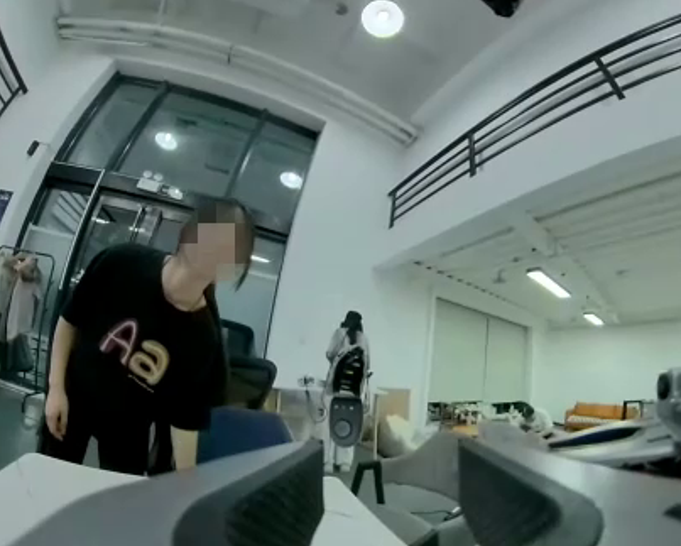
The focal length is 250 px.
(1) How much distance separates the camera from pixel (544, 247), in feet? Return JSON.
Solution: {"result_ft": 7.0}
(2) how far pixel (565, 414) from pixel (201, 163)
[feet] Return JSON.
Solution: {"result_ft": 25.8}
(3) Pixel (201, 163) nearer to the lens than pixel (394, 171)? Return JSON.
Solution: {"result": true}
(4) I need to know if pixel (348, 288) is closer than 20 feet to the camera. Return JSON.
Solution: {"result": true}
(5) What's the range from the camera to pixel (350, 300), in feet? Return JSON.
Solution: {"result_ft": 10.9}
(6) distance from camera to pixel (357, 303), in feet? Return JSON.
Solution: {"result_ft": 10.9}
